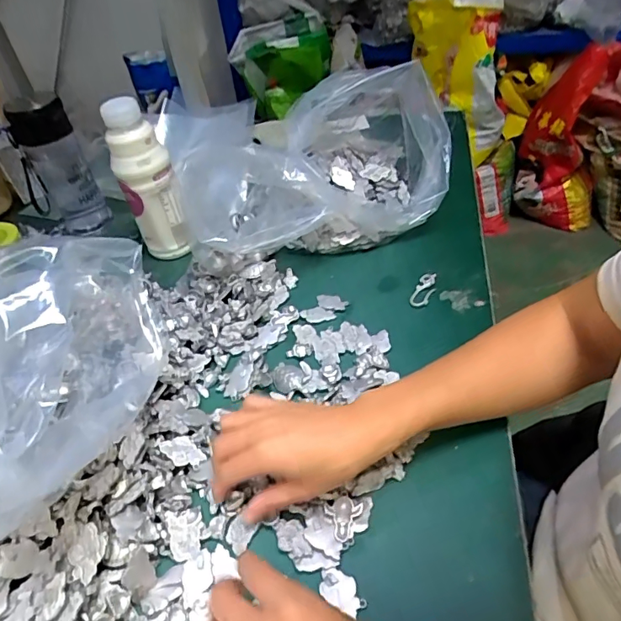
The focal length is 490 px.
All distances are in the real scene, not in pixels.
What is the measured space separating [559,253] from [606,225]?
240 millimetres

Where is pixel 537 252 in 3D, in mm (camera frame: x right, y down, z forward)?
(773, -199, 1667)

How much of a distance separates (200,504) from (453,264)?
1.223 ft

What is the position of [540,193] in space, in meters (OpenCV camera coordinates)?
(0.798, -0.404, 1.694)

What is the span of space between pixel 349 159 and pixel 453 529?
488 millimetres

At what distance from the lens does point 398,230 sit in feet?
1.999

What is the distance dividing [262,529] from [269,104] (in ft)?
5.070

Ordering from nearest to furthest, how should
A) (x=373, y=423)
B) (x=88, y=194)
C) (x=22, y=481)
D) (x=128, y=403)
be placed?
(x=22, y=481), (x=373, y=423), (x=128, y=403), (x=88, y=194)

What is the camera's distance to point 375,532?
0.368m

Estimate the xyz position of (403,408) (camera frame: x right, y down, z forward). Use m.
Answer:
(0.069, 0.073, 0.362)

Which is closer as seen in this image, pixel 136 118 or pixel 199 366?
pixel 199 366

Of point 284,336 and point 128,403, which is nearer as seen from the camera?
point 128,403

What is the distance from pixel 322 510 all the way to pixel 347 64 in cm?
150.0

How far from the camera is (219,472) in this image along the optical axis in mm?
368

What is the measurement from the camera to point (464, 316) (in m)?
0.518

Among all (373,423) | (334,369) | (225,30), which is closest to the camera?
(373,423)

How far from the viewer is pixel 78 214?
73.2 cm

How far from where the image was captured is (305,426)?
0.358 m

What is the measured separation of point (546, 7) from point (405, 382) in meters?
1.697

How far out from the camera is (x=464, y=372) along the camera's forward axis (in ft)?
1.245

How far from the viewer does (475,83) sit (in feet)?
4.980

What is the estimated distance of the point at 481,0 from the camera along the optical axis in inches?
54.14

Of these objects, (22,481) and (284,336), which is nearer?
(22,481)
